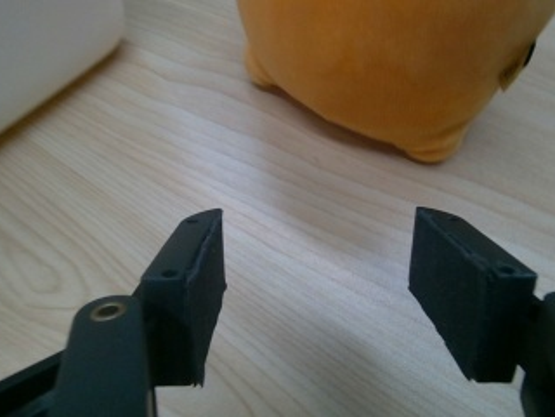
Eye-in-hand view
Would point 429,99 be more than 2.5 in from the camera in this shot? Yes.
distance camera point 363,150 18 cm.
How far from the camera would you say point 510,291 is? 7 cm.
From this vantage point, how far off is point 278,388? 12 cm.
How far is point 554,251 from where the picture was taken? 15 cm.
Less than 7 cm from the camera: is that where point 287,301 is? No.
